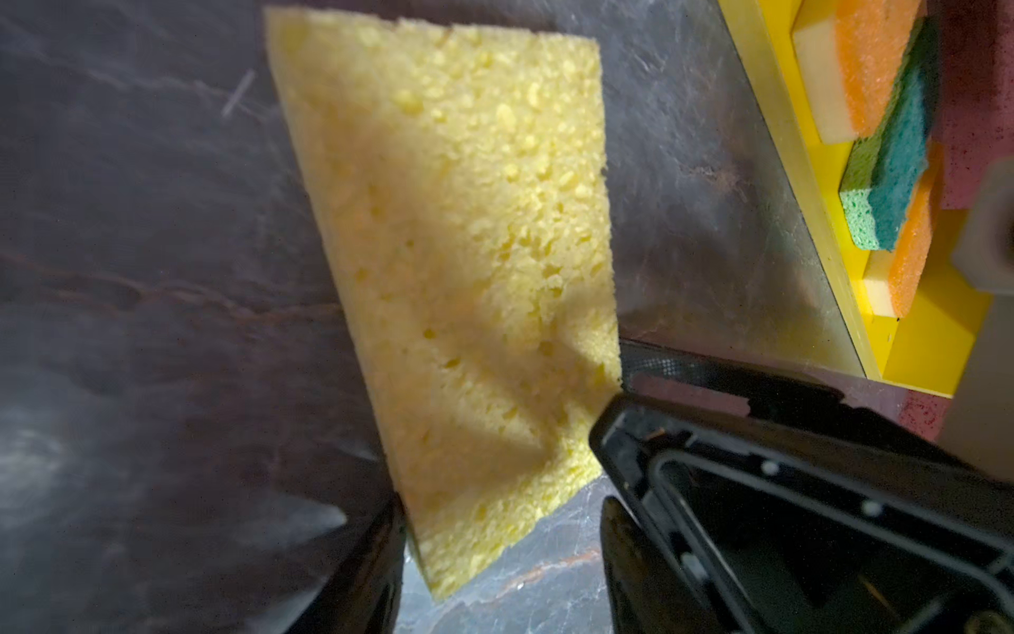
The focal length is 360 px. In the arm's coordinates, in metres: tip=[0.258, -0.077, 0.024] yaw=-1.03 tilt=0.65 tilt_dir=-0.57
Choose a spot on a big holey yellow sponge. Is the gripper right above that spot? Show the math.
Big holey yellow sponge: pixel (449, 137)
Going straight down, the gripper lands at: (498, 519)
Offset right in the picture: about -0.011 m
Offset up in the picture: about 0.087 m
Picture right, in the arm's axes = (cos(yaw), sin(yaw)) = (cos(-1.03), sin(-1.03)) = (0.515, -0.857)
Picture up, in the arm's axes = (-sin(yaw), cos(yaw)) = (0.857, 0.515)
Move = offset right * picture right + offset up * picture up = -0.011 * (0.515, -0.857) + 0.087 * (0.857, 0.515) = (0.069, 0.054) m
New position = tip + move = (0.258, -0.077) + (0.069, 0.054) = (0.327, -0.023) m
Length of the move = sqrt(0.069^2 + 0.054^2) = 0.088 m
Lined up (within 0.02 m)? 0.088 >= 0.02, so no
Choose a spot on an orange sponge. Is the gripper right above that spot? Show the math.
Orange sponge: pixel (892, 276)
Going straight down, the gripper lands at: (498, 519)
Offset right in the picture: about 0.358 m
Offset up in the picture: about 0.042 m
Picture right, in the arm's axes = (cos(yaw), sin(yaw)) = (cos(-1.03), sin(-1.03)) = (0.515, -0.857)
Picture up, in the arm's axes = (-sin(yaw), cos(yaw)) = (0.857, 0.515)
Move = offset right * picture right + offset up * picture up = 0.358 * (0.515, -0.857) + 0.042 * (0.857, 0.515) = (0.220, -0.285) m
New position = tip + move = (0.258, -0.077) + (0.220, -0.285) = (0.478, -0.362) m
Length of the move = sqrt(0.220^2 + (-0.285)^2) = 0.360 m
Lined up (within 0.02 m)? 0.360 >= 0.02, so no
